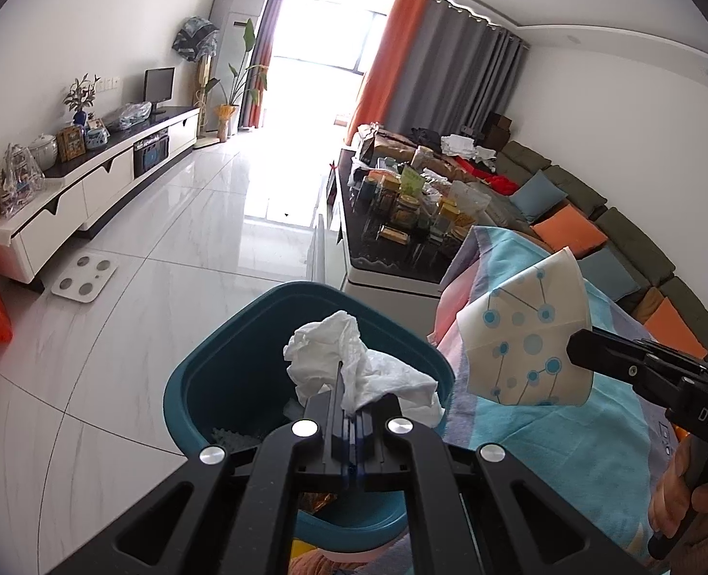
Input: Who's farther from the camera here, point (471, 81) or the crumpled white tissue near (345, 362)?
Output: point (471, 81)
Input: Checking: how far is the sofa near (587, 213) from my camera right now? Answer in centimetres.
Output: 156.2
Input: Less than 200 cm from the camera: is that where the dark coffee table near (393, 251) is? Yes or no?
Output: yes
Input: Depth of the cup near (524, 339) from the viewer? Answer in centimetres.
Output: 15.5
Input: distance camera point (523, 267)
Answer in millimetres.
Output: 339
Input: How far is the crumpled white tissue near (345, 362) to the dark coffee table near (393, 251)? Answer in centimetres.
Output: 81.6
